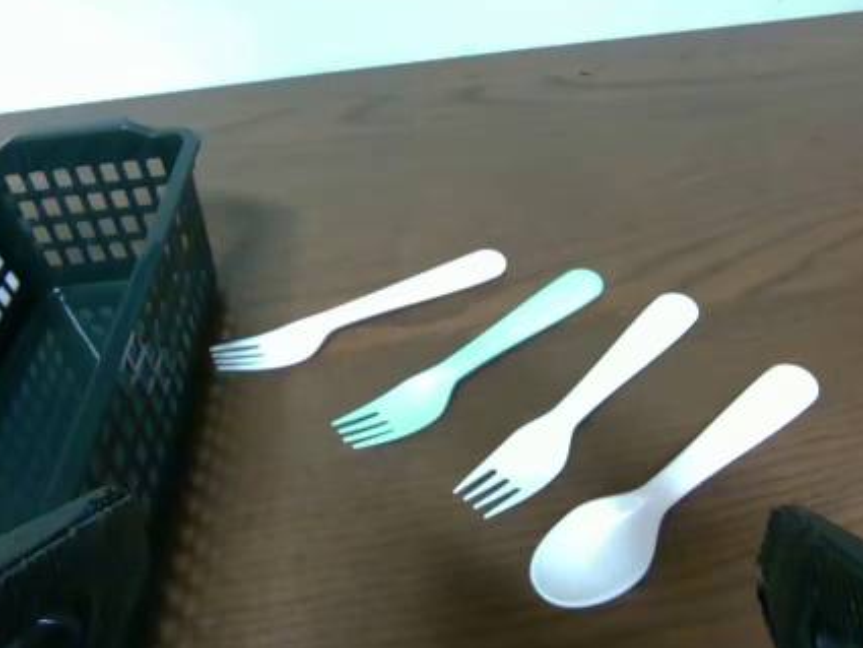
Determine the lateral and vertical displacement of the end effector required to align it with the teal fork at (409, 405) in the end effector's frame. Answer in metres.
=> 0.02 m to the left, 0.09 m down
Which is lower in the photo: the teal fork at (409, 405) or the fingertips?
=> the fingertips
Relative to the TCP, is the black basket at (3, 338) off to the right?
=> no
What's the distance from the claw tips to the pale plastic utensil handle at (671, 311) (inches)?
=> around 10 in
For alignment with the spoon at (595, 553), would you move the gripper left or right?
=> right
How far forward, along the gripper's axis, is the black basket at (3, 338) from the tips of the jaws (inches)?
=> around 9 in
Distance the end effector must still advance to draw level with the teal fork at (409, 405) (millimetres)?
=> around 179 mm
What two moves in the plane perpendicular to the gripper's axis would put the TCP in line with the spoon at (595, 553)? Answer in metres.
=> 0.05 m to the right, 0.11 m down
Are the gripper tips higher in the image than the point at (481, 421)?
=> no
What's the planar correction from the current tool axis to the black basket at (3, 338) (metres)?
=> 0.23 m to the left, 0.08 m down
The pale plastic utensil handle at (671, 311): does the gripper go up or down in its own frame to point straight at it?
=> down
